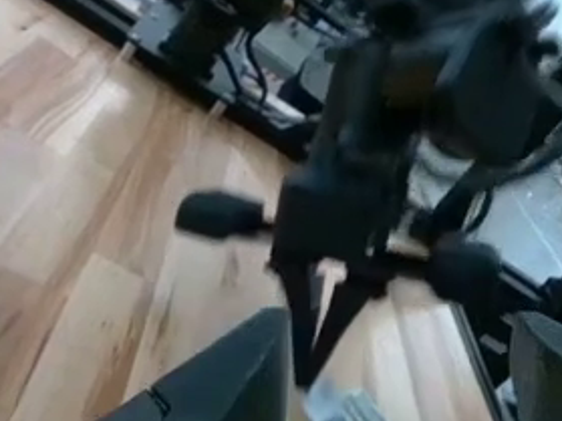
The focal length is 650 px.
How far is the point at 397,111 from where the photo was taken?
13.95 inches

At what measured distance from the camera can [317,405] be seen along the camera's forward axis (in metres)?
0.421

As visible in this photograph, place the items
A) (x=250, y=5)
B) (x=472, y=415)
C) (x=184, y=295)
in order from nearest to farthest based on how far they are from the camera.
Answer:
(x=184, y=295) → (x=472, y=415) → (x=250, y=5)

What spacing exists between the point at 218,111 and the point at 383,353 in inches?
13.16

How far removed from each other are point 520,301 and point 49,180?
62.3 cm

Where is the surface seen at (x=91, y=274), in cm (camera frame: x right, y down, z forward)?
(-11.1, 3.8, 39.6)

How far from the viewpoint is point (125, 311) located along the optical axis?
38.8cm

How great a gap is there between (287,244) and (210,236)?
0.056 metres

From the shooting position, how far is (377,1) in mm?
368

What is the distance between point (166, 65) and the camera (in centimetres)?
70.6

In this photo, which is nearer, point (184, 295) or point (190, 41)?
point (184, 295)

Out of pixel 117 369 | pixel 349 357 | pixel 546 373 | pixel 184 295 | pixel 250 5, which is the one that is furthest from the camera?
pixel 250 5

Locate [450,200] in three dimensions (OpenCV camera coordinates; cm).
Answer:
(20.7, -1.2, 78.2)

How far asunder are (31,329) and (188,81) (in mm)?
426

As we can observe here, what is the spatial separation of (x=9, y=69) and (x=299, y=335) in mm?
325

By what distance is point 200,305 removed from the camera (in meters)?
0.436

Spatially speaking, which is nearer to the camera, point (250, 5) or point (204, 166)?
point (204, 166)

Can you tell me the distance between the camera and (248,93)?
2.484 ft

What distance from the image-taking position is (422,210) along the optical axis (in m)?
0.805

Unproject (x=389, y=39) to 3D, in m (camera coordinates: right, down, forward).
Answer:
(0.062, -0.096, 0.367)

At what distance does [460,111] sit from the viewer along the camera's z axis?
0.307 metres

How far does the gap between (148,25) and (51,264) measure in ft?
1.399
